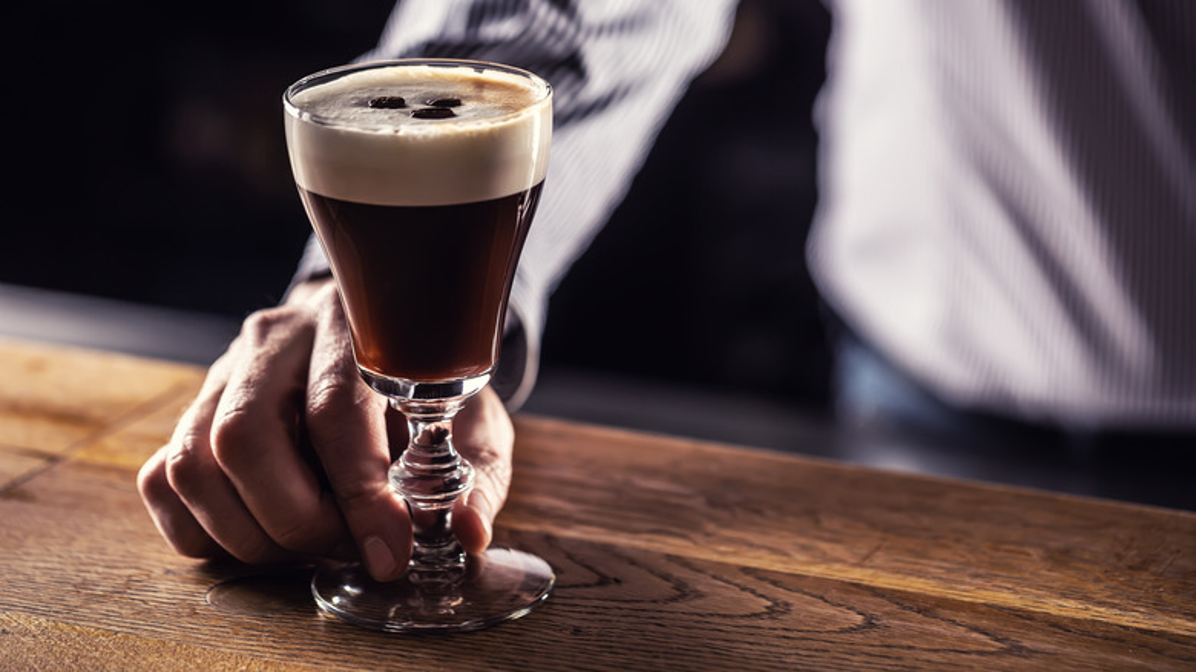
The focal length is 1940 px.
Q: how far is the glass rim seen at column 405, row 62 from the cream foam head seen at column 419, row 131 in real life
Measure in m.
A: 0.063 m
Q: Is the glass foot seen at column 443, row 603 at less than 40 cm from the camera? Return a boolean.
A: false
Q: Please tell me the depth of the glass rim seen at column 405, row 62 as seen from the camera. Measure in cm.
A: 55.9 cm
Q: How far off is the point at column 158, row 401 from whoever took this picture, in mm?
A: 699 mm
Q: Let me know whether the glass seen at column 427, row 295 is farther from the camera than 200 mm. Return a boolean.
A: true
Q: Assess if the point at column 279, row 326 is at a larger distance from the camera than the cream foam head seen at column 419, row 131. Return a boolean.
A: true
